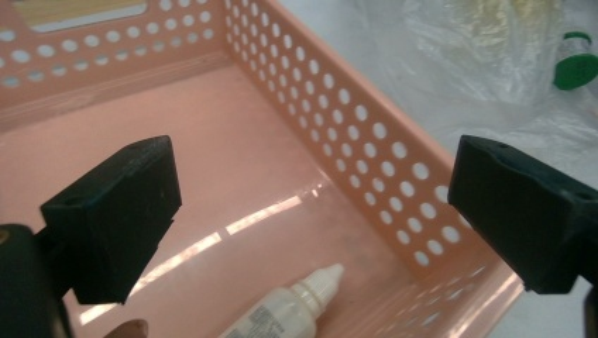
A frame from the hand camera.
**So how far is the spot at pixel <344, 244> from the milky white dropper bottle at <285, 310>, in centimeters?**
Roughly 6.4 centimeters.

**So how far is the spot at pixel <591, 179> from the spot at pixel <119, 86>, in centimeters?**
Roughly 39.3 centimeters.

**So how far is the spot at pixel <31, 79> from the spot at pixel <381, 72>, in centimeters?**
Roughly 28.3 centimeters.

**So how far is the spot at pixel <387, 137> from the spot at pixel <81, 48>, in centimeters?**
Roughly 23.3 centimeters.

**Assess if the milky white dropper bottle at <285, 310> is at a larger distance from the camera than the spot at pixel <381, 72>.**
Nope.

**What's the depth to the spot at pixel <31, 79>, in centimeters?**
22.3 centimeters, roughly.

